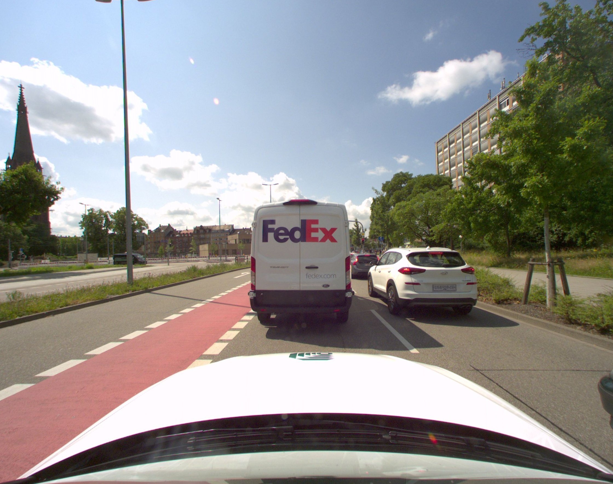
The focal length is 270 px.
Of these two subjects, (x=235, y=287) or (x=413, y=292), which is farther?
(x=235, y=287)

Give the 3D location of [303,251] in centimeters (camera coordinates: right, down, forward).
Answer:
(-6, 19, 505)

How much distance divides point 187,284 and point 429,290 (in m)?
11.1

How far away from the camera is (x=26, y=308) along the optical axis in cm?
659

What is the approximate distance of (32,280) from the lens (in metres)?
18.6

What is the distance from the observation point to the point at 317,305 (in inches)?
193

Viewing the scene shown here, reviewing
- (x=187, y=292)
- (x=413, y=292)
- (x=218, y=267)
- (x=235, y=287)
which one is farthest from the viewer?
(x=218, y=267)

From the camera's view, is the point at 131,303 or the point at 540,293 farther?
the point at 131,303

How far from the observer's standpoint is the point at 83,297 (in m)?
8.26

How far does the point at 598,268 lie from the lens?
1105 centimetres

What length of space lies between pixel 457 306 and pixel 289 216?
168 inches

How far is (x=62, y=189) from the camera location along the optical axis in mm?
25912

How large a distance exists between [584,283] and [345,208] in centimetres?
1015

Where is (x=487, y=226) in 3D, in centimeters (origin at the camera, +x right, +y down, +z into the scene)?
(1184, -100, 1741)

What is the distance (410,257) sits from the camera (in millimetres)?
6141

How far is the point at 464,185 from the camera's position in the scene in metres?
18.8

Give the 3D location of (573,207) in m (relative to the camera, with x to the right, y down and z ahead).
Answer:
(14.19, -1.80, 14.19)

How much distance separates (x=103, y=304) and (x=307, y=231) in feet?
23.4

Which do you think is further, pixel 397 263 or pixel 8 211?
pixel 8 211

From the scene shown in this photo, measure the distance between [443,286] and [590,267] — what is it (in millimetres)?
10780

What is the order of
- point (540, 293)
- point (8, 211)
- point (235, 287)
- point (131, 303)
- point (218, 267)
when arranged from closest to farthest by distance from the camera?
point (540, 293), point (131, 303), point (235, 287), point (218, 267), point (8, 211)

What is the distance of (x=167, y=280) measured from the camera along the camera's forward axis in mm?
12395

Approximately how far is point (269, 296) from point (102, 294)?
22.4ft
